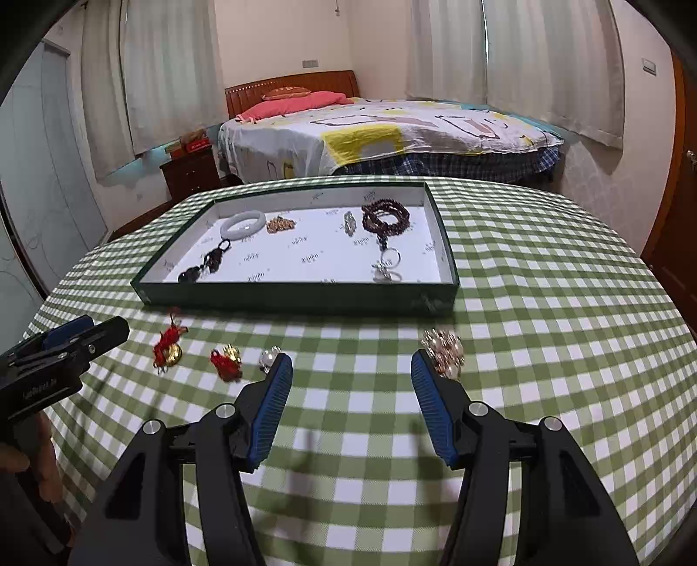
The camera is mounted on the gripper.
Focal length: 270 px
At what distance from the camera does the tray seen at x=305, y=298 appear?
~0.200m

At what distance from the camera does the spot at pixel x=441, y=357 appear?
~0.158m

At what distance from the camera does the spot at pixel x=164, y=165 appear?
~1.537m

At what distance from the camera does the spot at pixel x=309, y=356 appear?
~0.185m

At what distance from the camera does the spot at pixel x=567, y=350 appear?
~0.158m

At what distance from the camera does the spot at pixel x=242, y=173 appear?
~1.392m

